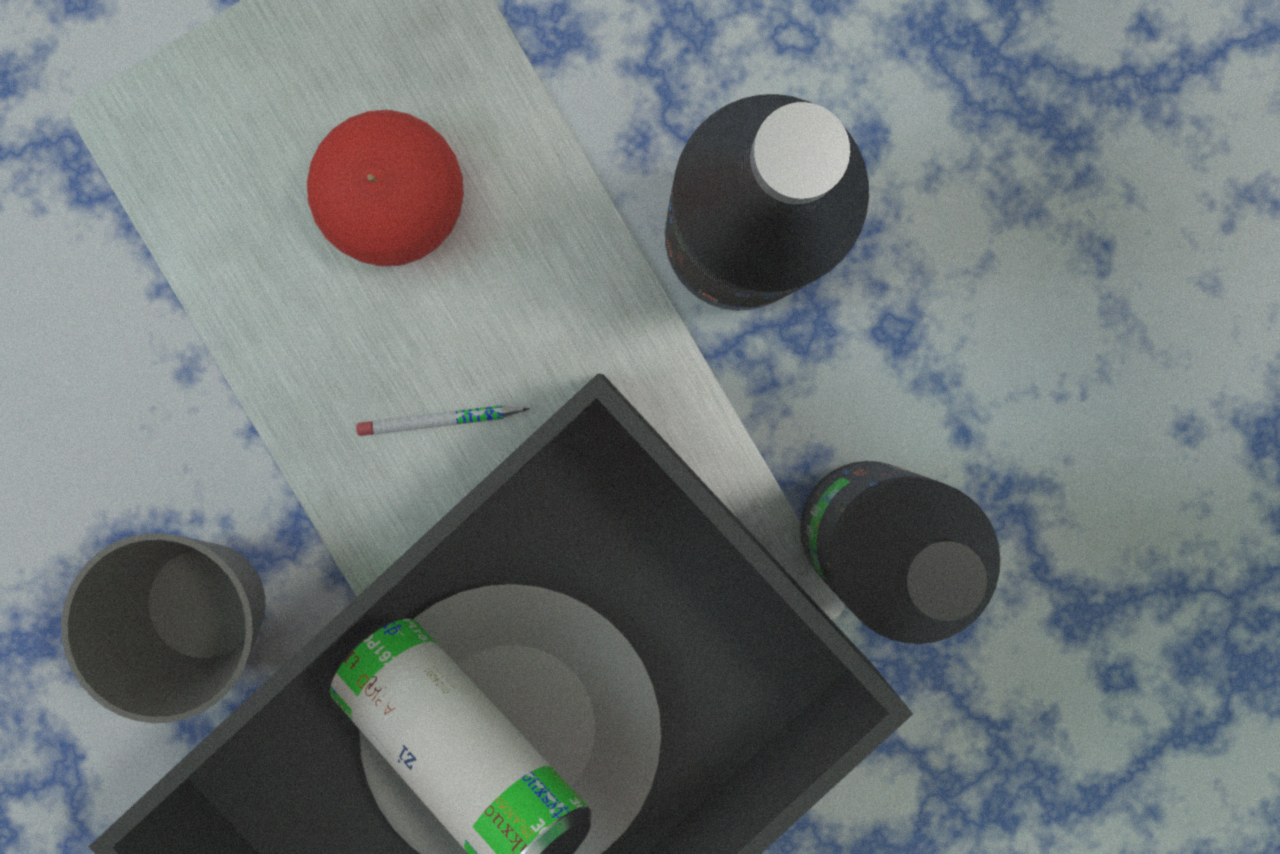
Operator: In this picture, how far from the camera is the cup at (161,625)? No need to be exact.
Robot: Approx. 0.80 metres.
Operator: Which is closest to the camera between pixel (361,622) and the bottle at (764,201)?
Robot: The bottle at (764,201).
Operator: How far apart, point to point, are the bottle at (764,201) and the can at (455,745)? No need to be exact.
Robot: Approx. 0.31 metres.
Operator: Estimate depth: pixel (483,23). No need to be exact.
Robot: Approx. 0.79 metres.
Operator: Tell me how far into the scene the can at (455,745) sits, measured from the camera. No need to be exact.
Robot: Approx. 0.71 metres.
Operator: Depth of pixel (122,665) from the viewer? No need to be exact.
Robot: Approx. 0.76 metres.
